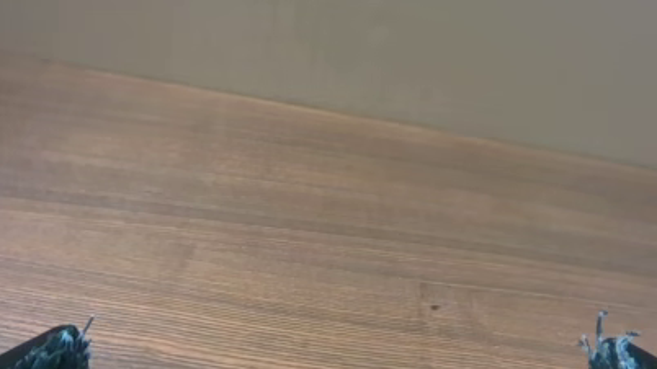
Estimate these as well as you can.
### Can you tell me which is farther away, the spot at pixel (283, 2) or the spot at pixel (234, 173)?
The spot at pixel (283, 2)

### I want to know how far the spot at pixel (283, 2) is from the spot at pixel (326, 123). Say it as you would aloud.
Five inches

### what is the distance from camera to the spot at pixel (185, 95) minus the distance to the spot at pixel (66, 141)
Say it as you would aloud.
Five inches

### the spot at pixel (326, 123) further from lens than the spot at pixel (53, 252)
Yes

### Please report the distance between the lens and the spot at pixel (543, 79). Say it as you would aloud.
Twenty-three inches

